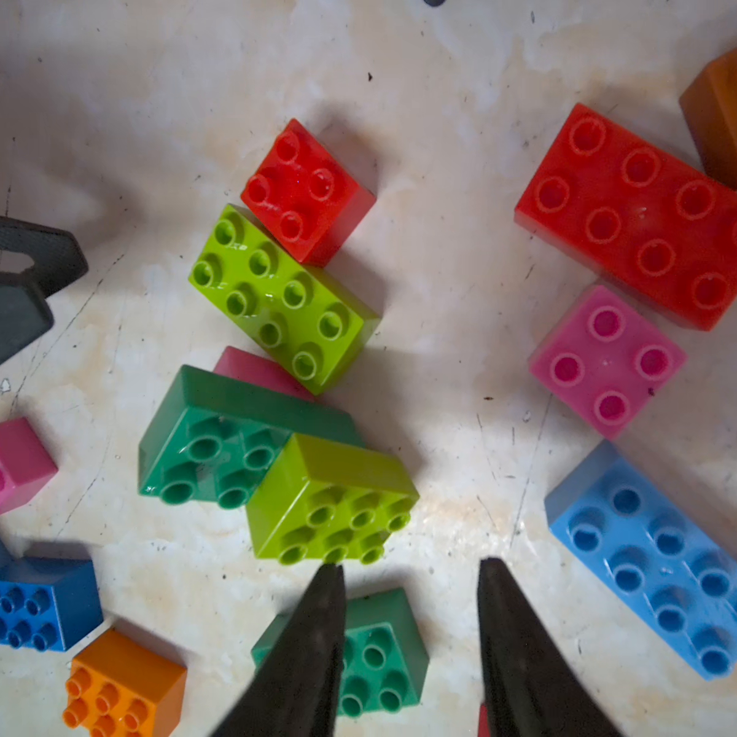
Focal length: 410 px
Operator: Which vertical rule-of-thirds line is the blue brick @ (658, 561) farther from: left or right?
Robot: left
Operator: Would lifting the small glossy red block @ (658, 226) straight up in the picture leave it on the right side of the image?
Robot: yes
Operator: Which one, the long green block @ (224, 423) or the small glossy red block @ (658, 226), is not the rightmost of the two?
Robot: the long green block
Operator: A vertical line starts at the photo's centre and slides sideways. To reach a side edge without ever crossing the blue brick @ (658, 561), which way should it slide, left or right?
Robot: left
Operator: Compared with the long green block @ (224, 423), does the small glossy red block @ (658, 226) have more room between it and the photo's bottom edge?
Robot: yes
